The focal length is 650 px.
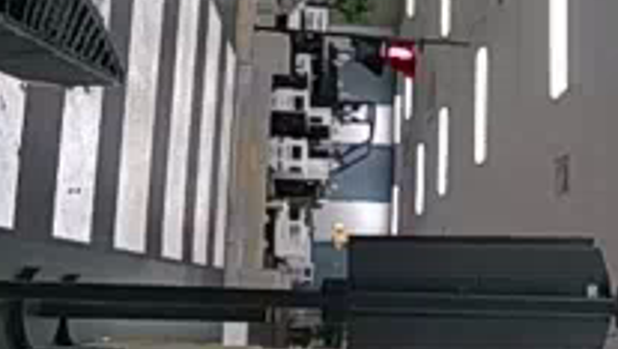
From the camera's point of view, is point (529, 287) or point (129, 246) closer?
point (529, 287)

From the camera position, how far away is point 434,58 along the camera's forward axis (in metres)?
7.835

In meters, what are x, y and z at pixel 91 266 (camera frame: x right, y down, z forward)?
(-1.017, 0.437, 3.069)

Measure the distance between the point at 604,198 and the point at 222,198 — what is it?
376.3cm

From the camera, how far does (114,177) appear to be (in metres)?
3.349

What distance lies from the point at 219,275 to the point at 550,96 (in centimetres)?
356.3

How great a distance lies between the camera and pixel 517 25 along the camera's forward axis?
18.854 feet

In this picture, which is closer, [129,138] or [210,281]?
[129,138]

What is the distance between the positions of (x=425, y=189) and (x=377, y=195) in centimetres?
122.5

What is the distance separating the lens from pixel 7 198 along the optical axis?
2.281 metres

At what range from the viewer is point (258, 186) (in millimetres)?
7543

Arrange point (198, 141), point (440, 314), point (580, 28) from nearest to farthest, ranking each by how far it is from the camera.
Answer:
1. point (440, 314)
2. point (580, 28)
3. point (198, 141)

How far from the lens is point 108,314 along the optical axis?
241.4 centimetres

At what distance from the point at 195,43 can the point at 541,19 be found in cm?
268.6

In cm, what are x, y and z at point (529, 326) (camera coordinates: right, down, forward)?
(59.9, 41.3, 170.6)

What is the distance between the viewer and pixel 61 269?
271.8 cm

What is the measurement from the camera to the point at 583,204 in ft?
13.241

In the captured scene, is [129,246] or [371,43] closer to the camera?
[129,246]

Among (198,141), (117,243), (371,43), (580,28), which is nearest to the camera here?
(117,243)

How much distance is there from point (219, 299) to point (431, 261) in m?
0.574

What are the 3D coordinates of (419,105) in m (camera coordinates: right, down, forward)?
(1.387, -0.851, 8.104)

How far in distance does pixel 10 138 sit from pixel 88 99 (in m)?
0.711

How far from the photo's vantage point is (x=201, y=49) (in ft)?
17.311
